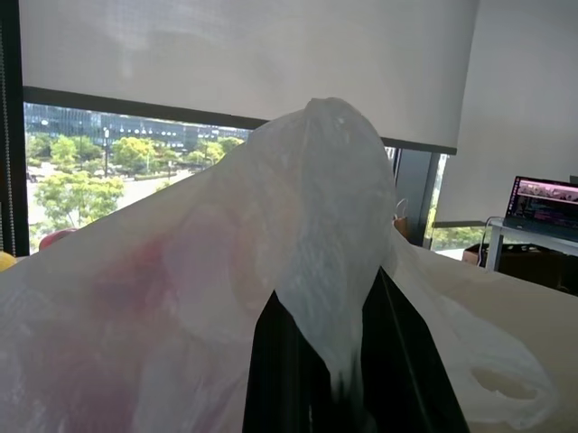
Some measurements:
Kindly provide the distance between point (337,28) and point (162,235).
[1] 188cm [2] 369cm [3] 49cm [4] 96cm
4
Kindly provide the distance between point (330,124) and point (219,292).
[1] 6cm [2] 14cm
1
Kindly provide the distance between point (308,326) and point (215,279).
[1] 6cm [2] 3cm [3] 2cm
1
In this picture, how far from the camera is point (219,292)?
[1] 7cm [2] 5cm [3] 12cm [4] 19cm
3
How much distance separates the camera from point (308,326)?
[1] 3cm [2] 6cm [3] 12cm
2
